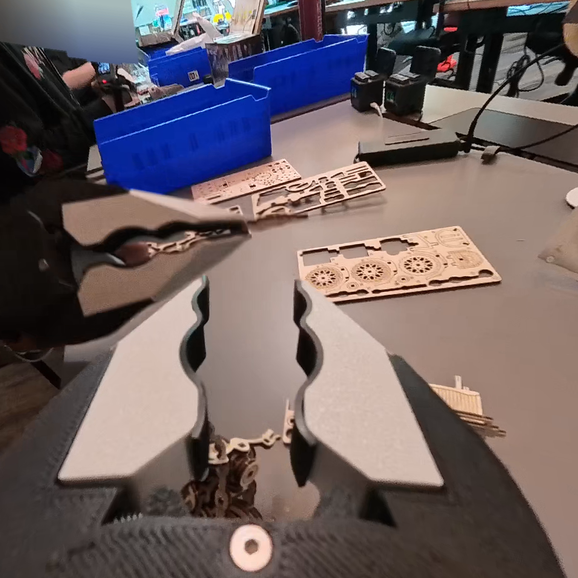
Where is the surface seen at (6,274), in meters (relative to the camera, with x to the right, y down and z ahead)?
(-0.158, -0.008, 0.176)

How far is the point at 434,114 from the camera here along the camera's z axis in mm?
656

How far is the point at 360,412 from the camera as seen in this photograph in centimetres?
7.6

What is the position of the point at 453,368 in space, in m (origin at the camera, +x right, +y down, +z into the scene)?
(0.111, 0.057, 0.248)

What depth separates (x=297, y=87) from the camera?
0.824 meters

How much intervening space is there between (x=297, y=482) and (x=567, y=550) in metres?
0.127

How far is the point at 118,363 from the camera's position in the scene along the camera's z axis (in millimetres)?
83

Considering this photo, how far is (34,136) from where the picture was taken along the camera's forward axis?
2.766ft

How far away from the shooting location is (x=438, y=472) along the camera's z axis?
65mm

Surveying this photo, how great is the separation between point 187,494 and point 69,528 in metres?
0.135

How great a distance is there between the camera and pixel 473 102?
26.57 inches

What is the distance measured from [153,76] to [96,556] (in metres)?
1.694

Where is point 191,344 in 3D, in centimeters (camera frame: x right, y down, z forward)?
(-2.9, 1.7, 9.6)

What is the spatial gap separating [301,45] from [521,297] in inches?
37.43

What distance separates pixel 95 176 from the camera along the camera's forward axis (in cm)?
71.4

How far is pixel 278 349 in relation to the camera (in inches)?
11.00

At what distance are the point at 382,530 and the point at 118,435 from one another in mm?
51
